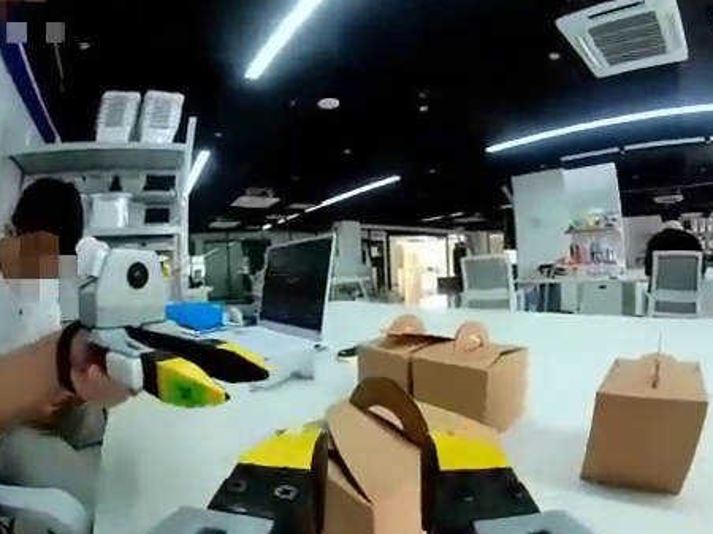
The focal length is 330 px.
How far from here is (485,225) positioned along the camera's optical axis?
5.003 metres

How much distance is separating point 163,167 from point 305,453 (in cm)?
268.4

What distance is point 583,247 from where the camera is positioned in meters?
3.250

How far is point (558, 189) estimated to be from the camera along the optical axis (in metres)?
4.137

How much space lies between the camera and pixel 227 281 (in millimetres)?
5501

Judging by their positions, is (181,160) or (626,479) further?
(181,160)

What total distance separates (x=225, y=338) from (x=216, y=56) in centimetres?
252.3

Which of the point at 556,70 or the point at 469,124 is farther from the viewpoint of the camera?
the point at 469,124

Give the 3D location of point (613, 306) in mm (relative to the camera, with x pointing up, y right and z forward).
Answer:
(-335, 2273, 2303)

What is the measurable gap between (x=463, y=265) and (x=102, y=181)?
12.426 feet

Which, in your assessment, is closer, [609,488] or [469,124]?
[609,488]

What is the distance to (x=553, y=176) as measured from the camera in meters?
4.204

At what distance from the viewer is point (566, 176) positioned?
3.579 metres

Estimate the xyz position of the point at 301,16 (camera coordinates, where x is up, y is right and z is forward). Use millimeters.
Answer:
(1631, -377, 1706)

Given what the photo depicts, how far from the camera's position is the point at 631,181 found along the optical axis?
13.258ft

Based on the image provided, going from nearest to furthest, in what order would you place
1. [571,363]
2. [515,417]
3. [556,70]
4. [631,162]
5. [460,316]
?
[515,417] → [571,363] → [460,316] → [556,70] → [631,162]

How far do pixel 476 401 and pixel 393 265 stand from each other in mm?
5012

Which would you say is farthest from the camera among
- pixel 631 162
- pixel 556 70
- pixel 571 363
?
pixel 631 162

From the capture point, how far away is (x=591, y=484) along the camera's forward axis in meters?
0.174

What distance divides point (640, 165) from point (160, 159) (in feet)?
20.099

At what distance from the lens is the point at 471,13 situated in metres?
1.719

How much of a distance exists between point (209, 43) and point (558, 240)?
4741 millimetres

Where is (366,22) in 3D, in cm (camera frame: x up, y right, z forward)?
(177.9, 4.9, 195.7)
